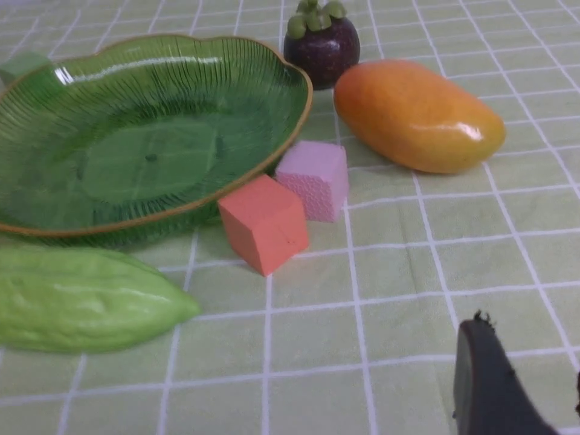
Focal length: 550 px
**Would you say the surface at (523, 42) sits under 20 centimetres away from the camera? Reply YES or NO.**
NO.

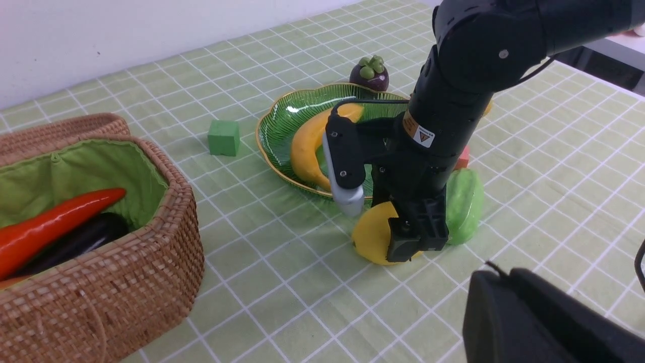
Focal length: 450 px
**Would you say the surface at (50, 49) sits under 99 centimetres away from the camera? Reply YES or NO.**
YES.

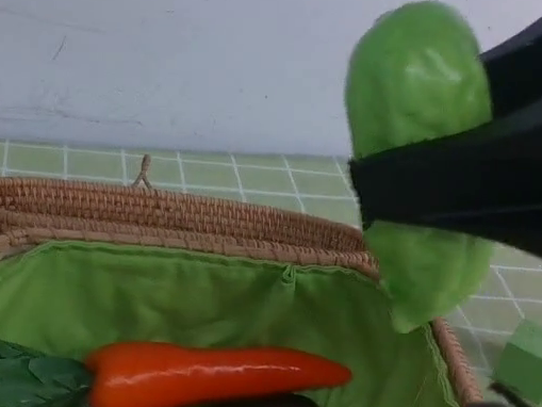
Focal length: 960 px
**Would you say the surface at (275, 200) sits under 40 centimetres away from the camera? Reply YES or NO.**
NO.

